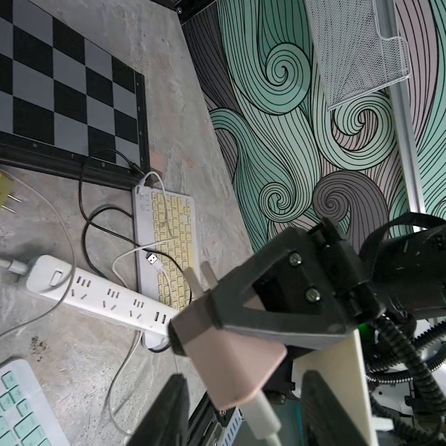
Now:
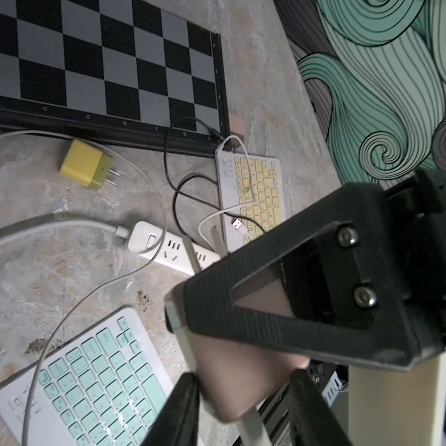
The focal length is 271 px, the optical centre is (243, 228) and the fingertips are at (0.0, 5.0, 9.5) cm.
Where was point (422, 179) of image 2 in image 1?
[328, 224]
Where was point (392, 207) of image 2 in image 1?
[314, 241]
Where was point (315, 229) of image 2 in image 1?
[278, 254]
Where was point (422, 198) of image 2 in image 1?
[328, 235]
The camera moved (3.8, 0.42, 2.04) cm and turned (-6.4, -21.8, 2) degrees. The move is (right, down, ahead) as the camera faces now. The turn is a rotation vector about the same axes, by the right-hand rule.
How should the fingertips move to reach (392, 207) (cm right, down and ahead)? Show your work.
Same point in image 1: (314, 241)
Lens distortion: small
Corrected for the turn = (314, 241) rotated by (6.4, 21.8, -2) degrees = (444, 205)
Parallax in x = 444 - 392 = 52 px
Pixels from centre = 444 - 243 = 201 px
Depth = (focal length * move right - pixels from centre * move ahead) / parallax = (271 * 3.8 - 201 * 2.04) / 52 = (1029.8 - 410.04) / 52 = 619.76 / 52 = 11.9 cm
Right of the camera = (x - centre x) * depth / focal length = (392 - 243) * 11.9 / 271 = 6.5 cm
Down from the camera = (y - centre y) * depth / focal length = (207 - 228) * 11.9 / 271 = -0.9 cm
From the fingertips = (right, down, depth) - fingertips = (6.5, -0.9, 11.9) - (0.0, 5.0, 9.5) = (6.5, -5.9, 2.4) cm
Would the fingertips close on that exact spot? no
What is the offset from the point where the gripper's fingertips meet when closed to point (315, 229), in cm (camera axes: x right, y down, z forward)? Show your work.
Same point in image 1: (278, 254)
Lens distortion: small
Corrected for the turn = (278, 254) rotated by (6.4, 21.8, -2) degrees = (394, 221)
Parallax in x = 394 - 315 = 79 px
Pixels from centre = 394 - 243 = 151 px
Depth = (focal length * move right - pixels from centre * move ahead) / parallax = (271 * 3.8 - 151 * 2.04) / 79 = (1029.8 - 308.04) / 79 = 721.76 / 79 = 9.1 cm
Right of the camera = (x - centre x) * depth / focal length = (315 - 243) * 9.1 / 271 = 2.4 cm
Down from the camera = (y - centre y) * depth / focal length = (229 - 228) * 9.1 / 271 = 0.0 cm
From the fingertips = (right, down, depth) - fingertips = (2.4, 0.0, 9.1) - (0.0, 5.0, 9.5) = (2.4, -5.0, -0.4) cm
Would the fingertips close on that exact spot? no
